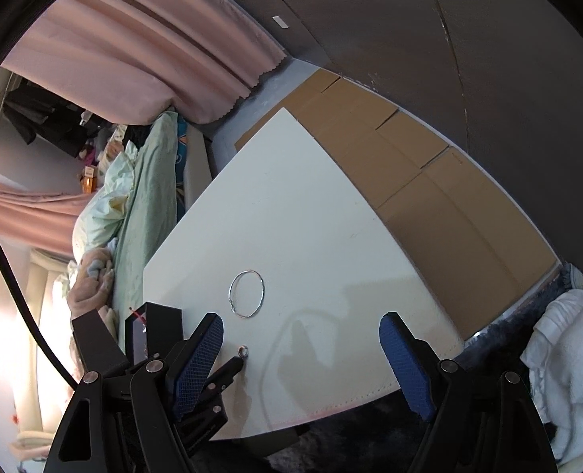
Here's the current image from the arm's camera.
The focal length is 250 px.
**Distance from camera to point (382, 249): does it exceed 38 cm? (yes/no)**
no

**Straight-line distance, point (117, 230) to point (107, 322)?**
I'd say 45.8 cm.

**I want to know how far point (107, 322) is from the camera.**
I'd estimate 48.2 cm.

